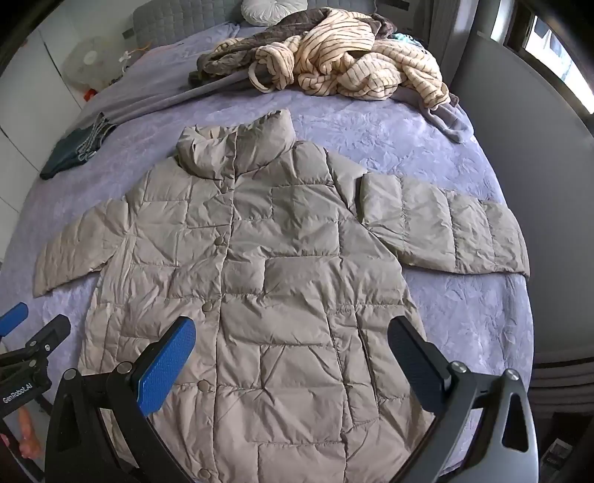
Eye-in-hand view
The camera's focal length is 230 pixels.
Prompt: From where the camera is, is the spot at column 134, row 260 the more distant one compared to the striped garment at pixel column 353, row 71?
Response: no

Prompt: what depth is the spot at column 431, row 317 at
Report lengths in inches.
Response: 10.7 inches

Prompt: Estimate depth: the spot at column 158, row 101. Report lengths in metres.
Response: 0.523 metres

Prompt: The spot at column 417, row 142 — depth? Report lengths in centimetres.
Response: 40.5 centimetres

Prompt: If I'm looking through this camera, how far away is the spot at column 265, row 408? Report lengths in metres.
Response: 0.215 metres

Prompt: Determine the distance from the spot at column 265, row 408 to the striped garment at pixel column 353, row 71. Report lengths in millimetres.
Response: 669 millimetres

